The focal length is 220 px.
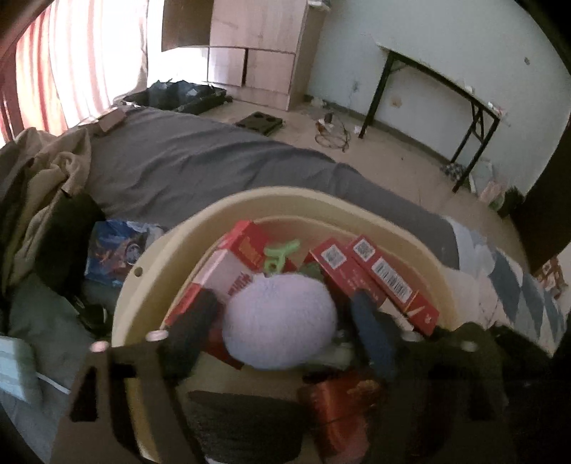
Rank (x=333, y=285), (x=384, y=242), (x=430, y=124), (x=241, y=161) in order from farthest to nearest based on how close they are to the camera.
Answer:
(x=430, y=124)
(x=241, y=161)
(x=384, y=242)
(x=333, y=285)

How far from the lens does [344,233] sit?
161mm

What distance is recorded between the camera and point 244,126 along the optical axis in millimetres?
1039

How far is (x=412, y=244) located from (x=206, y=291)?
15.1 centimetres

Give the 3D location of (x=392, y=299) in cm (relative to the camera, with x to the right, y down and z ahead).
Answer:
(6.3, 3.8, 11.3)

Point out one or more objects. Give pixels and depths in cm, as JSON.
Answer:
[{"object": "cream plastic basin", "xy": [321, 203], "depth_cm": 16.1}, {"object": "blue packet", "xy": [114, 250], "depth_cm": 13.2}, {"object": "wooden cabinet", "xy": [257, 54], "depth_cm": 104.6}, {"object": "grey sheet", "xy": [200, 161], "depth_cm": 20.9}]

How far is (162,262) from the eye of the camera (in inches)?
4.55

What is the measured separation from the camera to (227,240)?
12.5 centimetres

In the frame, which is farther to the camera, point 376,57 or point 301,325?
point 376,57

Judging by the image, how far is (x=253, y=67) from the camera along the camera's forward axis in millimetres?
1131

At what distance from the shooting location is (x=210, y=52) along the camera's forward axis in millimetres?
1088

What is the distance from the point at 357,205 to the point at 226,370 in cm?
18.2

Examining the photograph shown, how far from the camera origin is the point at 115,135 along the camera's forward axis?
223 millimetres

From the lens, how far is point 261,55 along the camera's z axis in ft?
3.436

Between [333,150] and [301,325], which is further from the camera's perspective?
[333,150]

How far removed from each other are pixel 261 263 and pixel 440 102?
1.751 m

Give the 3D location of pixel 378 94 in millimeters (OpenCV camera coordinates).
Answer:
(555, -820, 1022)

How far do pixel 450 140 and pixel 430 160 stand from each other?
262 mm
